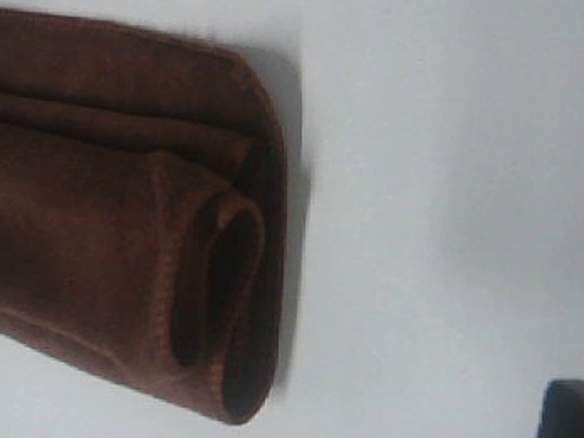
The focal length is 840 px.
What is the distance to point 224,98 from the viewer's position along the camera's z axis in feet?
0.795

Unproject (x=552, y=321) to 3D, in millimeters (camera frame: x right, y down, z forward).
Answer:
(65, 26, 214)

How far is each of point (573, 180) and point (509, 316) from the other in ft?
0.124

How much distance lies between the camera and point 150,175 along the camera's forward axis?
231 mm

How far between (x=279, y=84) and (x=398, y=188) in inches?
1.81

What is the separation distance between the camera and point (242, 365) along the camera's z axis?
0.779 feet

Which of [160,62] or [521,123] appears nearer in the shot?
[521,123]

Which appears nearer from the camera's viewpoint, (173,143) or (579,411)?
(579,411)

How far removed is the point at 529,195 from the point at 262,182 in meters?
0.071

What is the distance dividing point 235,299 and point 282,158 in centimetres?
4.2

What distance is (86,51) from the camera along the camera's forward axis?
26.3 cm

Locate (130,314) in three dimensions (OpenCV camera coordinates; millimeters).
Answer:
(-43, 26, 222)

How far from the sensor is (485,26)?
0.703 ft

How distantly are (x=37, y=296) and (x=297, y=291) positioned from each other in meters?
0.075

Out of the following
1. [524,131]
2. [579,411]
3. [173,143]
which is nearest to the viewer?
[579,411]

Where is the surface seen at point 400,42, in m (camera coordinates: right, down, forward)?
(0.028, -0.046, 0.224)

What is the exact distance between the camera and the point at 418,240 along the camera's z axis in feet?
0.747

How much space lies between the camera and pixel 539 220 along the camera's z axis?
213mm

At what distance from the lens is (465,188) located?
0.724 ft

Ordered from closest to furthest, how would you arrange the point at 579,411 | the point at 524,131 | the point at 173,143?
the point at 579,411 < the point at 524,131 < the point at 173,143

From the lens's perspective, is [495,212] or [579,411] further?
[495,212]

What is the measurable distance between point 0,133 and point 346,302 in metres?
0.121

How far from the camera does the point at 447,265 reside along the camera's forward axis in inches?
8.85
